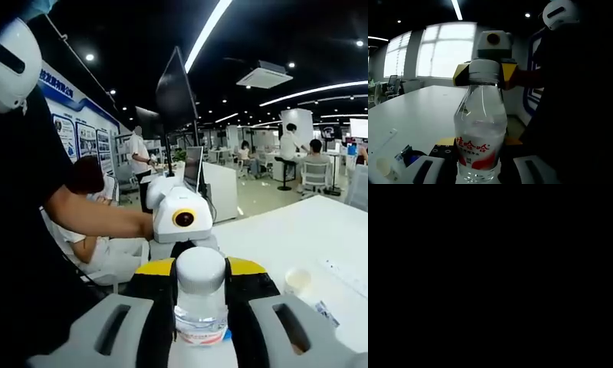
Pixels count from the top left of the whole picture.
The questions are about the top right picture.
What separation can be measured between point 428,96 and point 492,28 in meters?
2.391

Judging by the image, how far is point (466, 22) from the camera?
190.5 cm

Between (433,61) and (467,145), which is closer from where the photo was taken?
(467,145)

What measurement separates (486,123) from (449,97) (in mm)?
1002

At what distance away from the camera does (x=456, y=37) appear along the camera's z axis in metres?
1.988

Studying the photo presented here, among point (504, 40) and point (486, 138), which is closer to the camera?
point (486, 138)

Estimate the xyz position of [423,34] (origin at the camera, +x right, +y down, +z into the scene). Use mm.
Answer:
(-2099, -1955, 1723)

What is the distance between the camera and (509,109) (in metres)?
2.521

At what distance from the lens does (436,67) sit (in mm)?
2070

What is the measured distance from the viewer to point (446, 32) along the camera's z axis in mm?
1890

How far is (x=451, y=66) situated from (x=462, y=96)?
151.0 centimetres

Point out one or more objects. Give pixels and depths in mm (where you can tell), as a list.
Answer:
- small pale cup (385, 167)
- blue wrapper (409, 155)
- white table (416, 111): 485 mm
- white strip (388, 134)
- clear water bottle (479, 119)

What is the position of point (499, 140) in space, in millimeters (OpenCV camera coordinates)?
(9, 46, 74)

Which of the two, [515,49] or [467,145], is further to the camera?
[515,49]

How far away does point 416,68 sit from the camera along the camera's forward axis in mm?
1905

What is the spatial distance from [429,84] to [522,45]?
118.34 inches

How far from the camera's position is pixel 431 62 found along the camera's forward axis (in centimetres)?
201.8

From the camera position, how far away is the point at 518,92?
2.426 metres
